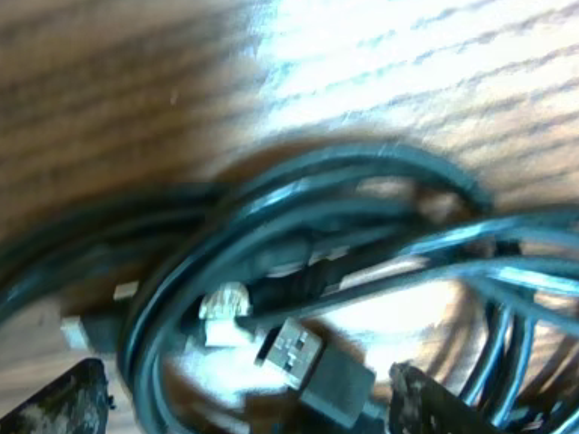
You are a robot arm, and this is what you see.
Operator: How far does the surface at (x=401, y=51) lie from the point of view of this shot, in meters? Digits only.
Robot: 0.103
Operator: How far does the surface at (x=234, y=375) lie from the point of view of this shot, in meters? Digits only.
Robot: 0.122
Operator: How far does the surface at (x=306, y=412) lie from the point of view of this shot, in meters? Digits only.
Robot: 0.131
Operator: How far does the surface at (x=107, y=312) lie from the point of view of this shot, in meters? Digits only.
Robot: 0.109
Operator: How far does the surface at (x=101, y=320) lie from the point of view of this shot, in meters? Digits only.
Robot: 0.108
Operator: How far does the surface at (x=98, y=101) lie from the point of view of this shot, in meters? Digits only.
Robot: 0.094
